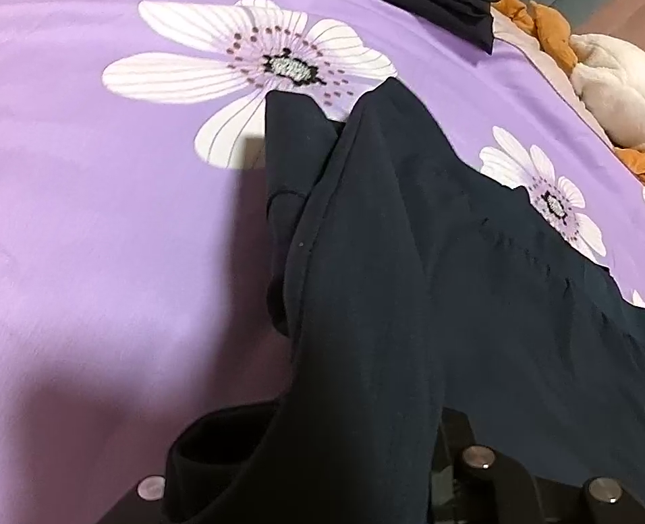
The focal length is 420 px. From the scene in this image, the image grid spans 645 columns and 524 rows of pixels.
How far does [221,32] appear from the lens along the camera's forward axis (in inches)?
10.29

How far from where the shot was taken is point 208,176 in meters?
0.200

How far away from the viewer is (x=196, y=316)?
16.0cm

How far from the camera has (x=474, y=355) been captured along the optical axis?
0.207 metres

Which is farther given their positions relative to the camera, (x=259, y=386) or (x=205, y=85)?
(x=205, y=85)

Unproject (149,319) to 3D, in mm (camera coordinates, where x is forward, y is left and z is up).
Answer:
(149, 67, -21)

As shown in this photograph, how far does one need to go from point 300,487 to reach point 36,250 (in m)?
0.138

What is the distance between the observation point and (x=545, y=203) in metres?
0.405

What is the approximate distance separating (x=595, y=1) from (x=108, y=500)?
144.1cm

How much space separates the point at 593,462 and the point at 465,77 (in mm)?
458

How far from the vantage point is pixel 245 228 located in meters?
0.195

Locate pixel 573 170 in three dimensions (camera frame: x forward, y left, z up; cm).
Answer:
(53.0, -37.1, 14.1)

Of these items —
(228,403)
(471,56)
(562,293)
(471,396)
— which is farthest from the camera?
(471,56)

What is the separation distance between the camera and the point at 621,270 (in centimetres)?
45.6

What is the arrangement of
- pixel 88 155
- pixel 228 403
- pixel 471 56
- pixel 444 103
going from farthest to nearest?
pixel 471 56 → pixel 444 103 → pixel 88 155 → pixel 228 403

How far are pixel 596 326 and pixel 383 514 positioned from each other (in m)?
0.300

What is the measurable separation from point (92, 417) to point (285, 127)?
0.144 metres

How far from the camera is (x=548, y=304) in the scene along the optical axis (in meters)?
0.257

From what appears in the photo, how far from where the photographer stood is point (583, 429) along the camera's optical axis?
0.711 feet

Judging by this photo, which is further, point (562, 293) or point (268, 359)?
point (562, 293)

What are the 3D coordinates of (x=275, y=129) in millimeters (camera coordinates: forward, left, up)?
(181, 22, 60)

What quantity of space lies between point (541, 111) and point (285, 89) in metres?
0.448

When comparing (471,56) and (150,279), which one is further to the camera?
(471,56)
